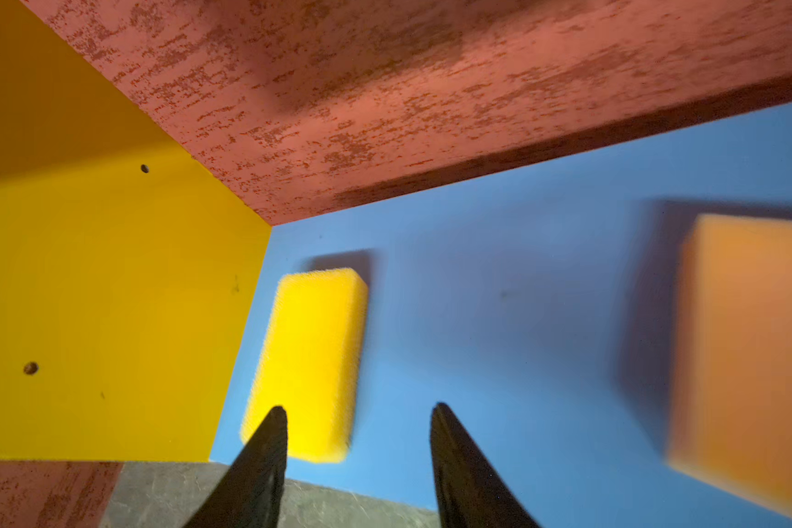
Prompt: Going by the photo, to move the pale yellow sponge at x=309, y=363 to where the blue board at x=517, y=269 is, would you go right or left?
Response: Right.

Prompt: Suppose the gripper extends 2 inches forward. Do the fingertips end up short of the point level with the pale yellow sponge at x=309, y=363?
Response: Yes.

Prompt: With respect to the blue board at x=517, y=269, does the pale yellow sponge at x=309, y=363 appear down or up in the frame?
Response: Down.

